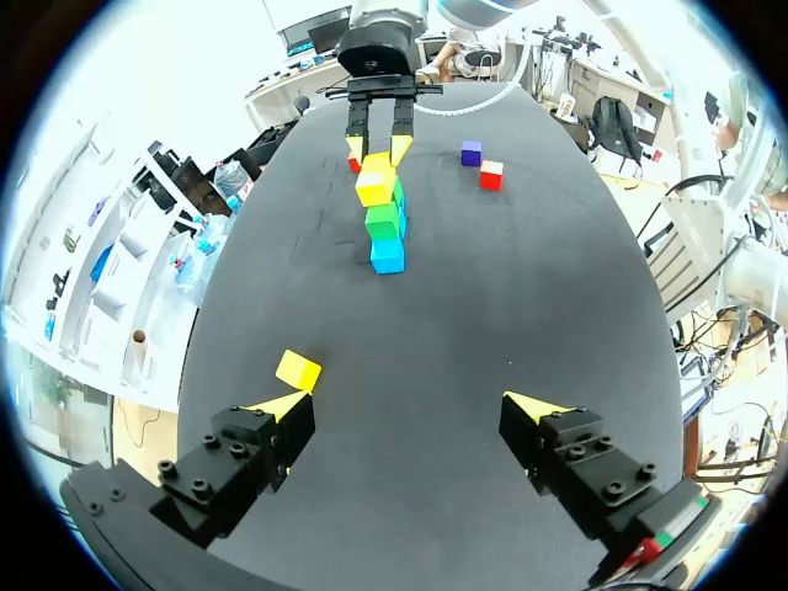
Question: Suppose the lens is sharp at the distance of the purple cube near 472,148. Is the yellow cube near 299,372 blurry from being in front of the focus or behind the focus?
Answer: in front of the focus

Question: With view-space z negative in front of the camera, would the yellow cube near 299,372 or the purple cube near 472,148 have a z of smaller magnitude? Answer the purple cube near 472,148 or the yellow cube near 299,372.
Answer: the yellow cube

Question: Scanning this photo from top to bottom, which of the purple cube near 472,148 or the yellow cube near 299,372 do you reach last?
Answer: the yellow cube

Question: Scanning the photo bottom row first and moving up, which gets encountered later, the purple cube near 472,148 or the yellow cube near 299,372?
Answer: the purple cube

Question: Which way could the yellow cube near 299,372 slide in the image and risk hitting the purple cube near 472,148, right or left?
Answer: right

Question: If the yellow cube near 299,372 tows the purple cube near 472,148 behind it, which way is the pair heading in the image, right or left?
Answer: left

